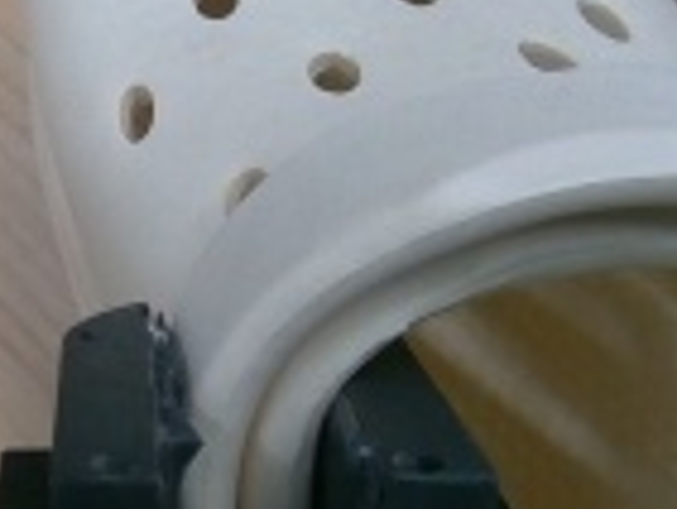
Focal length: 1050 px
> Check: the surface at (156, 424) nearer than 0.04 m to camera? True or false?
False.
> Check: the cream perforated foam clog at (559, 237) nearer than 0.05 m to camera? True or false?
False.
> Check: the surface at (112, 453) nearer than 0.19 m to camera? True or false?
True.
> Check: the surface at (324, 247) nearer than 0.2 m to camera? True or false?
True.
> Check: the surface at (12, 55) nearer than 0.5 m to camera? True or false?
True.
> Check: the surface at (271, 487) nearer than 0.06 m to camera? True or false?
False.
